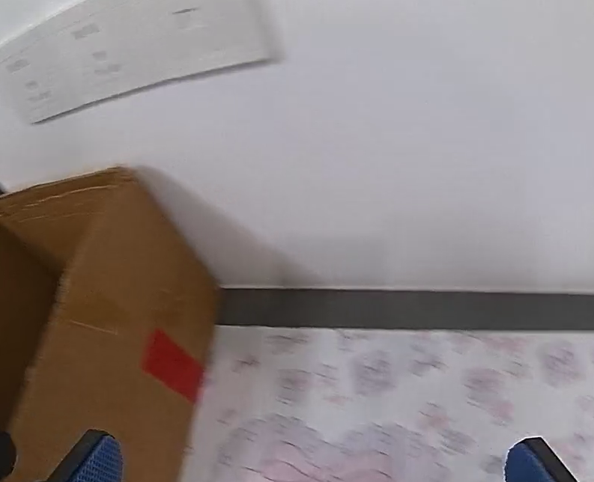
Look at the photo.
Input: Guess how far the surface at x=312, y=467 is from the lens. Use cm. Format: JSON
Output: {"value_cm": 39.7}
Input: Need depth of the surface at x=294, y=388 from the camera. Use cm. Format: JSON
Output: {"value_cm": 45.6}
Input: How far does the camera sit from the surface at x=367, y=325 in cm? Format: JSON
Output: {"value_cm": 47.6}
